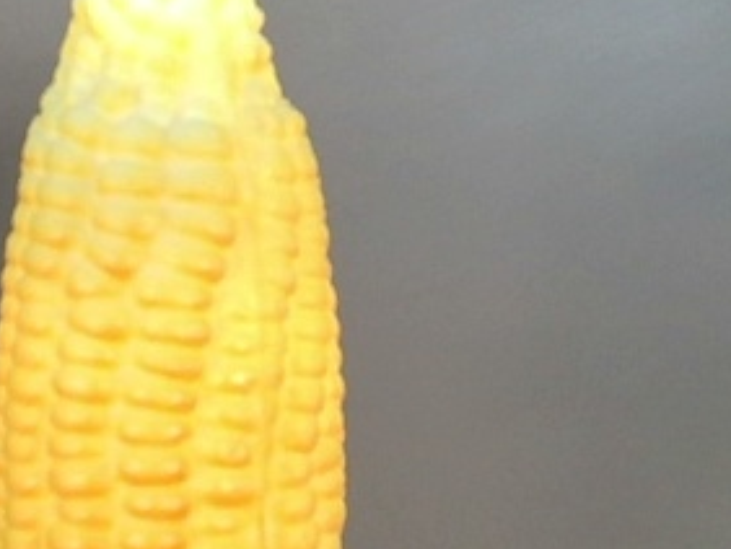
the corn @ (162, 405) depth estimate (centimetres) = 11
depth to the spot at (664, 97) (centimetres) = 38
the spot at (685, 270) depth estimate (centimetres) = 39
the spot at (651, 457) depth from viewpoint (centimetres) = 41
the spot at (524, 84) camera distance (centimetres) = 37
